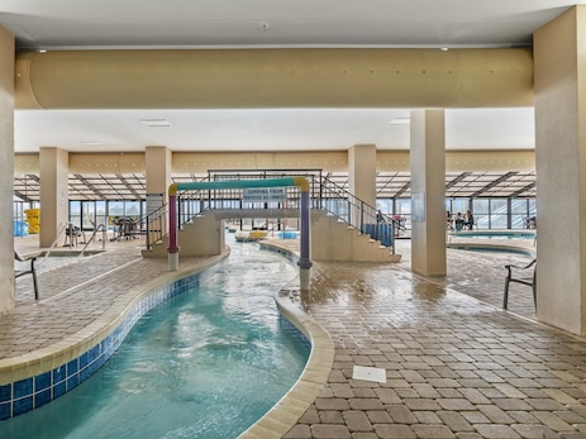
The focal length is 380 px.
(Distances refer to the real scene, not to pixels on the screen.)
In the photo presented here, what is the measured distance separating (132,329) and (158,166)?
7745mm

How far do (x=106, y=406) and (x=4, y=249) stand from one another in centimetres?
212

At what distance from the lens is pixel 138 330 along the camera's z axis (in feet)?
14.8

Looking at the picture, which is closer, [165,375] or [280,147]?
[165,375]

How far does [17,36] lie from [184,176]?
47.2 ft

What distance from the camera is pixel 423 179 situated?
267 inches

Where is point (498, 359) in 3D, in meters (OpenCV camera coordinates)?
(1.54, 1.06, 3.16)

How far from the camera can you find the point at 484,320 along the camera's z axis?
13.8ft

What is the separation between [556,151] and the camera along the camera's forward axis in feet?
12.9

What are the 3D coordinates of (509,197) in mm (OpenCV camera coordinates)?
(11543, -1218, 22018)

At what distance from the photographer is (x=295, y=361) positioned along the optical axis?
12.2 feet

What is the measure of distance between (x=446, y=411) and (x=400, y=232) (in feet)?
54.4

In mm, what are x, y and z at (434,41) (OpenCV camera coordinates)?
(1548, -1982, 4340)

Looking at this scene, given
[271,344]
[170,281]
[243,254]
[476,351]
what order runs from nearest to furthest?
1. [476,351]
2. [271,344]
3. [170,281]
4. [243,254]

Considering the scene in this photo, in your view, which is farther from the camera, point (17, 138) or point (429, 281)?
point (17, 138)

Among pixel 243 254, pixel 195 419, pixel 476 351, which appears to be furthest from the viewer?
pixel 243 254

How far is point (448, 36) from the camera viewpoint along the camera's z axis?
4.22 m

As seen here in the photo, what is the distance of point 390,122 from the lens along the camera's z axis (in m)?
8.43

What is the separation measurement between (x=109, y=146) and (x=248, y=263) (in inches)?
223

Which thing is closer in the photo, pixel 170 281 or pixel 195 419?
pixel 195 419

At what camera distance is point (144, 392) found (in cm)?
309

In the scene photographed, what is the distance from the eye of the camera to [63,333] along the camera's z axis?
324 cm

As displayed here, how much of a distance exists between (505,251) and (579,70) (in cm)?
937
